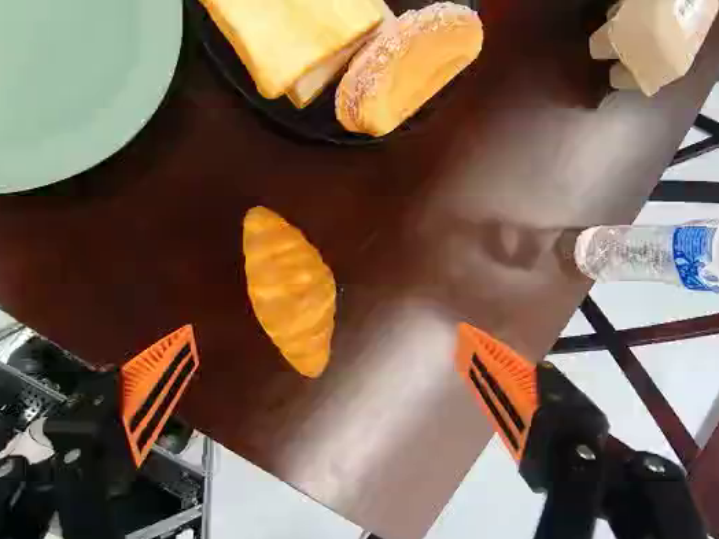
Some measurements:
The croissant is approximately 6.6 cm in width.
From the lens, the croissant is about 24.0 cm away.
From the viewpoint of this photo, the empty plate is 21.2 cm away.
